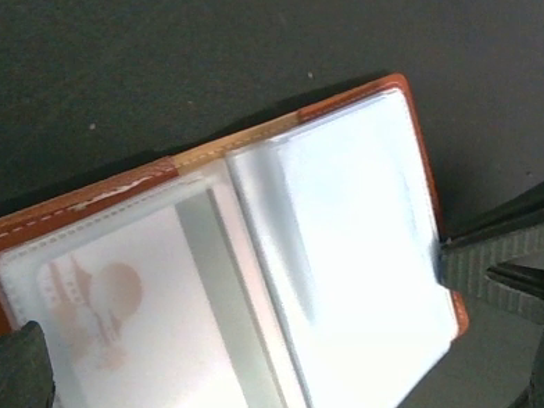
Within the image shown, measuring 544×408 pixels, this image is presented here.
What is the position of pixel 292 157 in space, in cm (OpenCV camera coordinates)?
(0.6, -1.3, 15.3)

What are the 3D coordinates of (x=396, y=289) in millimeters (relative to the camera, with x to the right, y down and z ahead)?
(41, 28, 179)

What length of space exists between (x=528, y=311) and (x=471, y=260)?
2.6 centimetres

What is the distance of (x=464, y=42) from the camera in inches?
9.05

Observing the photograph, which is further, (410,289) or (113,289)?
(410,289)

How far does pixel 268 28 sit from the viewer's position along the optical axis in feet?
0.53

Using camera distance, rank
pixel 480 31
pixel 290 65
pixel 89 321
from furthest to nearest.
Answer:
1. pixel 480 31
2. pixel 290 65
3. pixel 89 321

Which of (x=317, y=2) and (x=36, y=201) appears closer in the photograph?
(x=36, y=201)

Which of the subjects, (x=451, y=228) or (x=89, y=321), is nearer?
(x=89, y=321)

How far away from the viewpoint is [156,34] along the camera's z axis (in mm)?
138

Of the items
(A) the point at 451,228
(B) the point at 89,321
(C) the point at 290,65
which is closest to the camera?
(B) the point at 89,321

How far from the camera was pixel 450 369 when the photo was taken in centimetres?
21.3

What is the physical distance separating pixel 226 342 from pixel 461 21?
173mm

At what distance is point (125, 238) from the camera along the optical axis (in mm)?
121

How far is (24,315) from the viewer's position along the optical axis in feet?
0.35

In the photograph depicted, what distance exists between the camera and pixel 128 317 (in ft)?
0.40

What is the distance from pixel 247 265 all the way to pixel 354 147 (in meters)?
0.05

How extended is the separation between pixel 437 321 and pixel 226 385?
91 mm

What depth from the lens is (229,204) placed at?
0.14m

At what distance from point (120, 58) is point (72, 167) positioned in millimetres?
29

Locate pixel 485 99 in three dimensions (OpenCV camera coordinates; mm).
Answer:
(96, -47, 238)

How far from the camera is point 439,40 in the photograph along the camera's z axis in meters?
0.22
